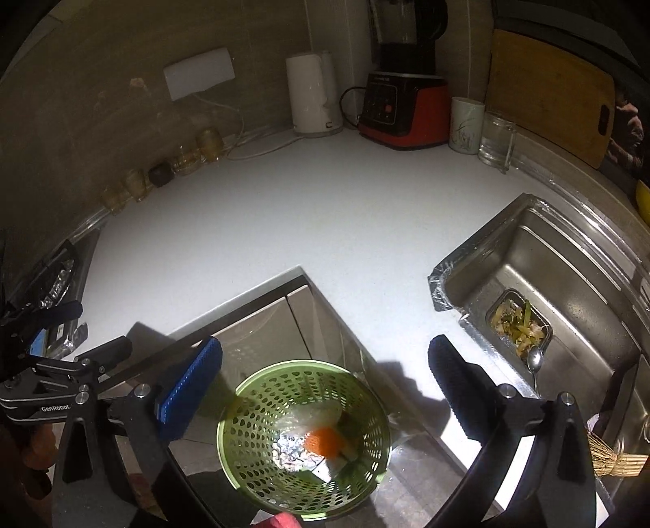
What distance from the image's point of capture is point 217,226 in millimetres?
396

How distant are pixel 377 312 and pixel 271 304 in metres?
0.16

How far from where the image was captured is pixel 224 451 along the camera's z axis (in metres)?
0.29

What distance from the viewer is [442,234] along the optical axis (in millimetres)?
323

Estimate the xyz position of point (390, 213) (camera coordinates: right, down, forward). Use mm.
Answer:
(100, -80, 364)

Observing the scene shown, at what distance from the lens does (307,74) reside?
0.50m

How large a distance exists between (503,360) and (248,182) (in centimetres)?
53.2

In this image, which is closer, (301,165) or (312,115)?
(301,165)

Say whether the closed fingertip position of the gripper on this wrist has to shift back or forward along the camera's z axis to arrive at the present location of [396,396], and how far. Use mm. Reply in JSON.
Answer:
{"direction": "forward", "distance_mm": 77}

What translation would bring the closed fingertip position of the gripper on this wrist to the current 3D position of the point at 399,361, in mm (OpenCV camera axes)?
(69, 52, 87)

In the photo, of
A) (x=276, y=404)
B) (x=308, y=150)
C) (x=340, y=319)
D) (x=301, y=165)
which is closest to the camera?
(x=340, y=319)

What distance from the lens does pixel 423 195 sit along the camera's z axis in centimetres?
39.3

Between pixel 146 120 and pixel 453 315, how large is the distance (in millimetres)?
825

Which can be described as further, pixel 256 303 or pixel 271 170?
pixel 271 170

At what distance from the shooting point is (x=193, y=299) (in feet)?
0.96

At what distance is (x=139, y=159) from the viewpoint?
0.54 meters

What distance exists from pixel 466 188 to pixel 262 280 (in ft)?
1.29

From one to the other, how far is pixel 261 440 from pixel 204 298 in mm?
351

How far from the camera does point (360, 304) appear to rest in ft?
0.87

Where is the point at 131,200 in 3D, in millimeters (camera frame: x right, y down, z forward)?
(-581, -199, 571)

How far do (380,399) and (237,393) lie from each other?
0.22 meters

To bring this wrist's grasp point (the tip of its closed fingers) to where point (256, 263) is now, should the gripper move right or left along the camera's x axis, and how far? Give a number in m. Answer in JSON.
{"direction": "left", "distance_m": 0.090}

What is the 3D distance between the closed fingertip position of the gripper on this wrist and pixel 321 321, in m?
0.30

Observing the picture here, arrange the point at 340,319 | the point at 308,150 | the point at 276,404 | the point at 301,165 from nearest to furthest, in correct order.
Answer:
the point at 340,319 < the point at 276,404 < the point at 301,165 < the point at 308,150

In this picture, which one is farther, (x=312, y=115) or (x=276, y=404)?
(x=312, y=115)

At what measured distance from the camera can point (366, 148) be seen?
549mm

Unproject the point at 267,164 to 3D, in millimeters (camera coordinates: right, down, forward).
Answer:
(-132, -241, 545)
